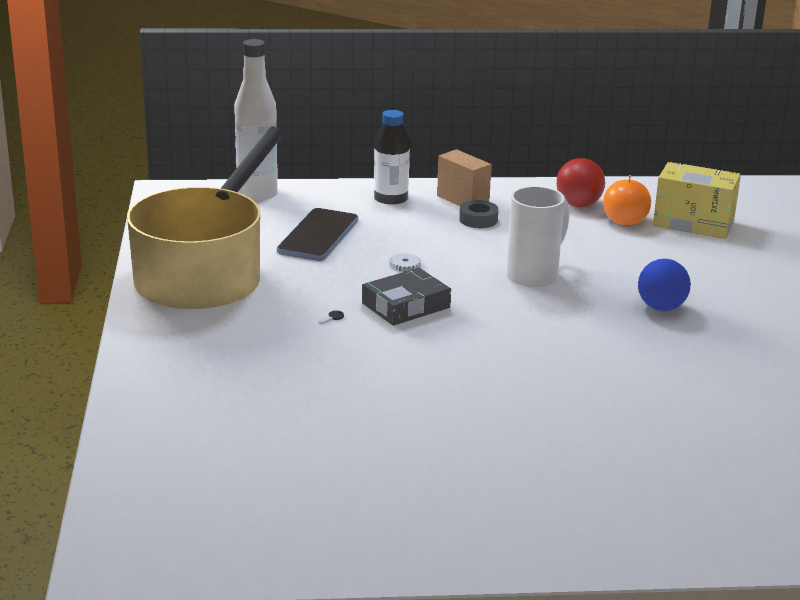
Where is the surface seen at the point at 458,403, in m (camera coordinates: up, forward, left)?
(-0.118, 1.671, -0.067)

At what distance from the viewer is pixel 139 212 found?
191.4 centimetres

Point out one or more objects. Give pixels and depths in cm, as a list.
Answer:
- ball (581, 182): 211.2 cm

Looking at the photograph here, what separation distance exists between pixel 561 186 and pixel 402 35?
1.593 feet

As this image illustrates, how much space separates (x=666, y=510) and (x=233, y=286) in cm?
64.8

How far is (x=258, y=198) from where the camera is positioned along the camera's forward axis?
2.149m

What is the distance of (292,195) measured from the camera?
2.170m

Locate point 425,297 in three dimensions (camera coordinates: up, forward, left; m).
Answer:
(0.003, 1.839, -0.032)

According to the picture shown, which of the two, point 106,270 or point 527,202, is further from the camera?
point 106,270

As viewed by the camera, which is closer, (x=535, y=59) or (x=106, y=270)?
(x=535, y=59)

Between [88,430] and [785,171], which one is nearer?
[88,430]

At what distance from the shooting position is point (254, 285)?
74.78 inches

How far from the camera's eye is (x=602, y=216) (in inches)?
83.87

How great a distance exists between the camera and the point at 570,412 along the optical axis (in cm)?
165.9

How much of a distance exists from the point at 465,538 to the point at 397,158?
0.802m

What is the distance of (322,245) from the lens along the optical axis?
2.005 m

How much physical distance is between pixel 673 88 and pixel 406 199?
0.634 m

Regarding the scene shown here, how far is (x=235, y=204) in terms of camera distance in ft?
6.392
